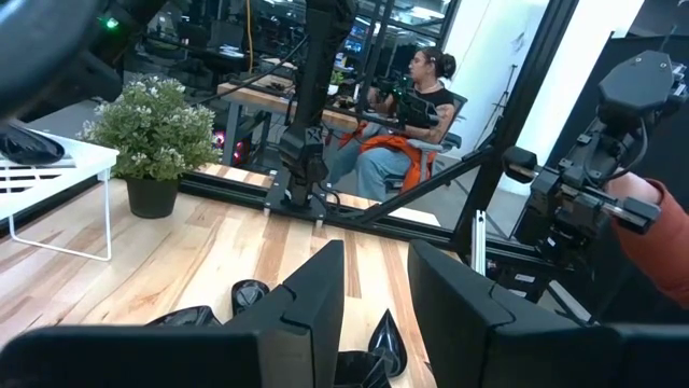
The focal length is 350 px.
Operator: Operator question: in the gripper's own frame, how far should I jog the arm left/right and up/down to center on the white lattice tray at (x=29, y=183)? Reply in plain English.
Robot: Move the gripper 12.1 inches to the left and 1.7 inches down.
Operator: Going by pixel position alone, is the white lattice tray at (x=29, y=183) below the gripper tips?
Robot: No.
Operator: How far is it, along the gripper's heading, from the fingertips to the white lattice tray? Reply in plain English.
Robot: About 8.3 inches.
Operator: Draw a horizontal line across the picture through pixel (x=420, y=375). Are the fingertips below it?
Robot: No.
